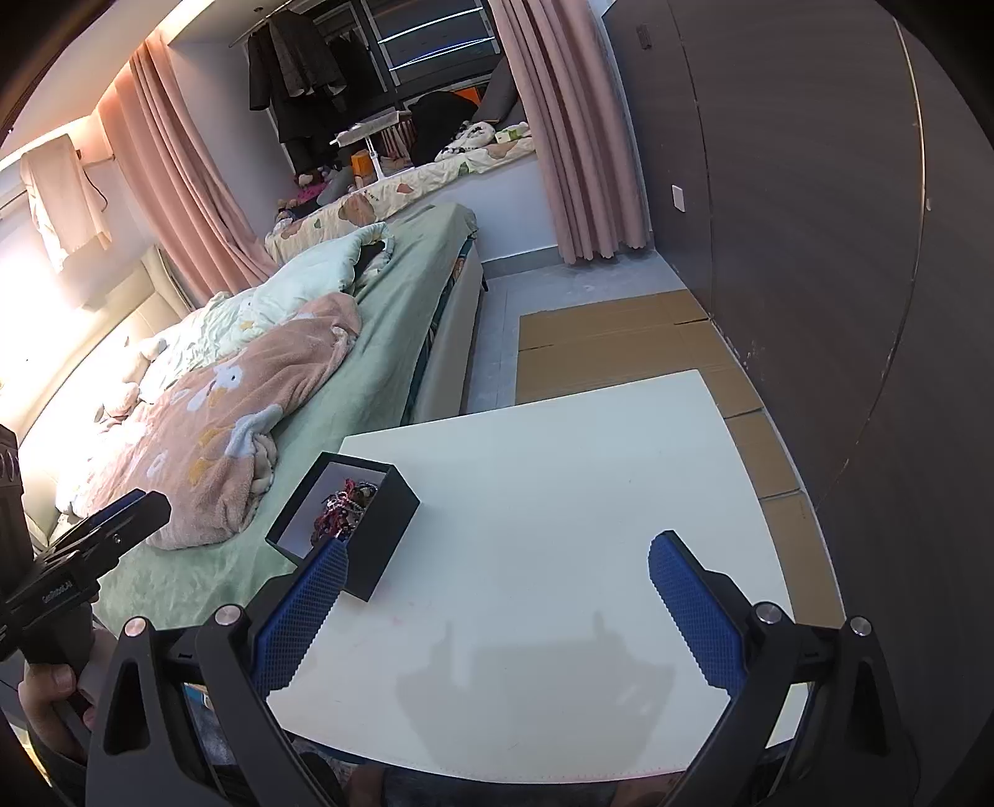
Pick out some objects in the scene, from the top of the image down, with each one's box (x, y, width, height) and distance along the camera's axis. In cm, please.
plush toy: [296, 166, 31, 38], 205.8 cm
plush toy: [274, 198, 35, 34], 188.0 cm
light green quilt: [94, 204, 382, 430], 59.9 cm
bed: [18, 204, 464, 428], 75.6 cm
brown cardboard sheet: [519, 290, 188, 60], 135.9 cm
pink fleece blanket: [73, 293, 288, 256], 45.4 cm
brown cardboard sheet: [701, 364, 61, 54], 88.8 cm
brown cardboard sheet: [725, 411, 74, 88], 70.0 cm
black box: [266, 452, 153, 150], 31.3 cm

